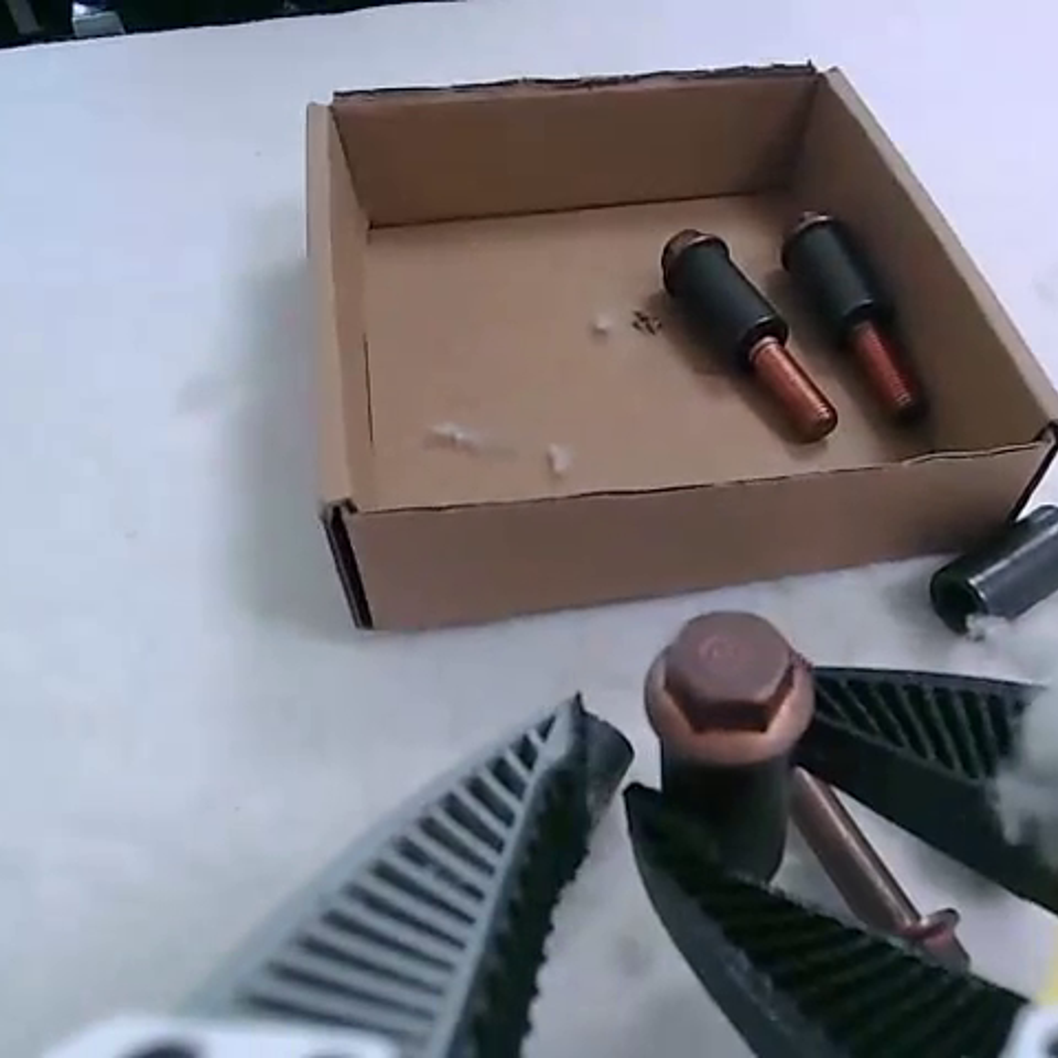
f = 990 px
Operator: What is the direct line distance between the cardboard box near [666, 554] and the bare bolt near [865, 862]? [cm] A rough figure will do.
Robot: approximately 7 centimeters
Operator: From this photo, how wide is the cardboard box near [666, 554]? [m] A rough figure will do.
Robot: approximately 0.16 meters
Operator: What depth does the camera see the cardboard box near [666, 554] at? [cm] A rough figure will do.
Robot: approximately 22 centimeters
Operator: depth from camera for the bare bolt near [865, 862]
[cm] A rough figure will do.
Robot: approximately 18 centimeters
